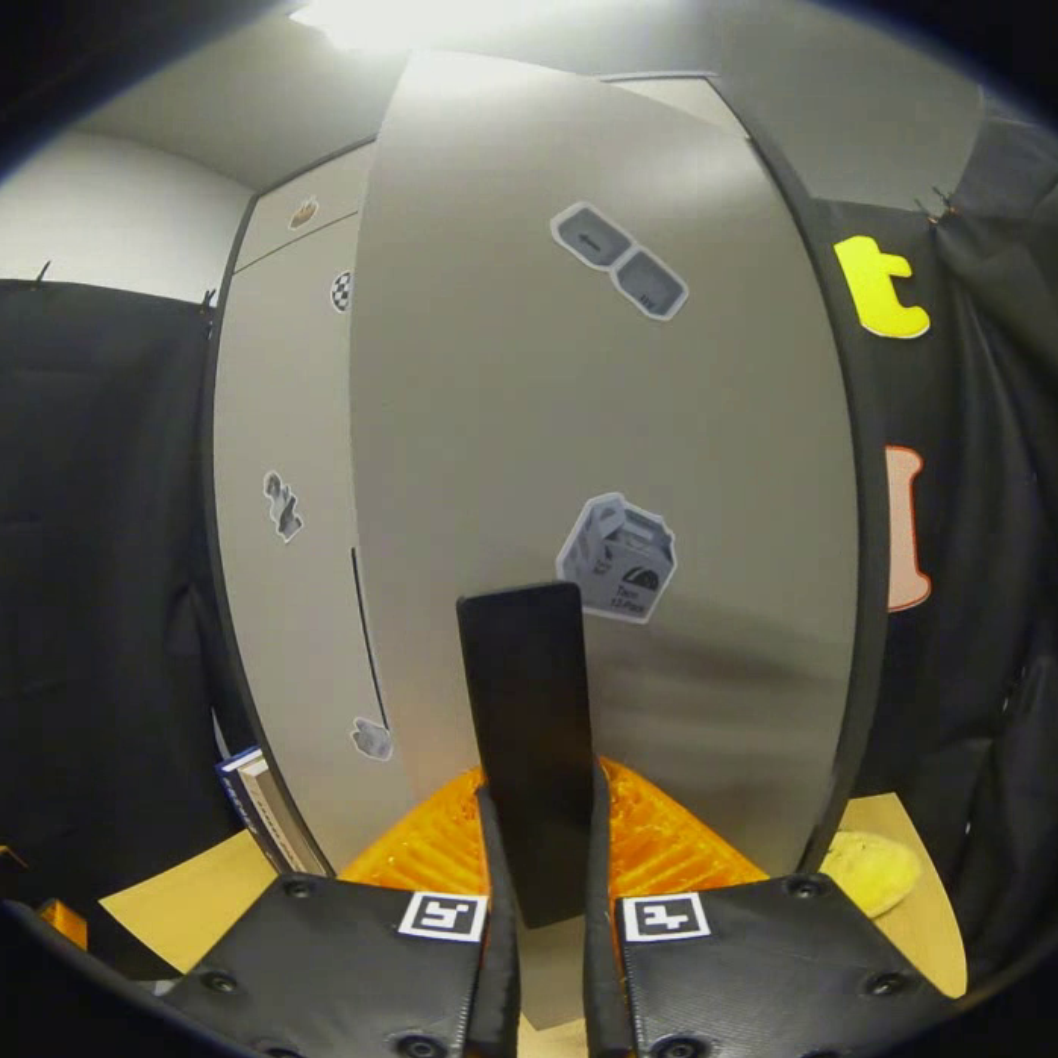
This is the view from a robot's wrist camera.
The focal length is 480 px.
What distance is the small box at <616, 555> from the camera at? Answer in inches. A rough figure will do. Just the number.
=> 6
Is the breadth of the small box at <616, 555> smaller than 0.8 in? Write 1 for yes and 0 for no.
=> 0
